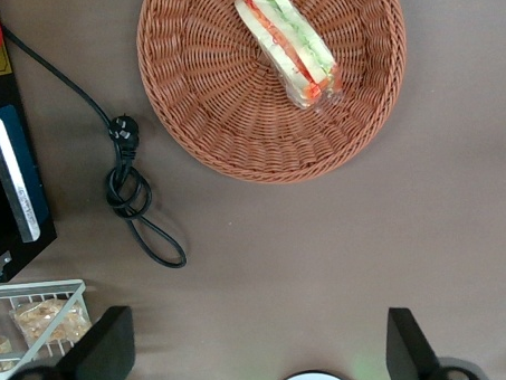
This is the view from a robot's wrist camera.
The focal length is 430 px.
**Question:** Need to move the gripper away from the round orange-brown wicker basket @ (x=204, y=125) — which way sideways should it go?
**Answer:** Right.

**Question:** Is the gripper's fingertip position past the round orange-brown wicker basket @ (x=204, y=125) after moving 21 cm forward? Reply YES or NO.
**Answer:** NO.

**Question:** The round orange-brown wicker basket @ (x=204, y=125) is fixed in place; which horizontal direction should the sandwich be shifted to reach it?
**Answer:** Left.

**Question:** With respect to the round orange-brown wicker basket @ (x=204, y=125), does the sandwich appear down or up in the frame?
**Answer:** Up.

